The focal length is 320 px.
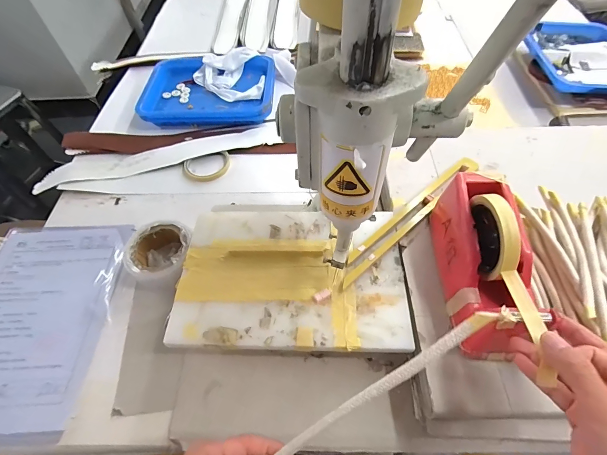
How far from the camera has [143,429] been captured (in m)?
0.387

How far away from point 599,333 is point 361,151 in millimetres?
310

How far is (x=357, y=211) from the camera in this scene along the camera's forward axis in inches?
11.62

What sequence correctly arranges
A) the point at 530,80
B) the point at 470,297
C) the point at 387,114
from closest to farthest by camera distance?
1. the point at 387,114
2. the point at 470,297
3. the point at 530,80

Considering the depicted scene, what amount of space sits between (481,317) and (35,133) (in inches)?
79.44

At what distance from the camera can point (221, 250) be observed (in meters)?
0.452

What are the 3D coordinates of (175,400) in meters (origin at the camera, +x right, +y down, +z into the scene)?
(-0.161, 0.216, 0.405)

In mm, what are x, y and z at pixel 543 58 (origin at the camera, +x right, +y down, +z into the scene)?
(509, -361, 689)

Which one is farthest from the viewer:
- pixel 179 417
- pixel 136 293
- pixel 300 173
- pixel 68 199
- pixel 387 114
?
pixel 68 199

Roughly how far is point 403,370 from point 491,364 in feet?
0.615

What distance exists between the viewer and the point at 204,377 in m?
0.418

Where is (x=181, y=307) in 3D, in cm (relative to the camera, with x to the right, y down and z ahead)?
(-15.5, 10.1, 41.0)

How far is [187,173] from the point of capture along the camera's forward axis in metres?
0.617

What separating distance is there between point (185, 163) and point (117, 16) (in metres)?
1.741

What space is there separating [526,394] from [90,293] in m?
0.575

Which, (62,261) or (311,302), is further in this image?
(62,261)

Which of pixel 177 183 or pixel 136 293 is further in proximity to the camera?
pixel 177 183

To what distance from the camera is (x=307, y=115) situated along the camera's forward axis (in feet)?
0.790

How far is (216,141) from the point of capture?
65.0cm

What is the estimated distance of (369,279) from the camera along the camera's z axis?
1.394 feet

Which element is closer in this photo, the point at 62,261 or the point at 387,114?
the point at 387,114

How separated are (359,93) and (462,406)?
1.103 feet

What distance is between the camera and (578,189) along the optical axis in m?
0.457
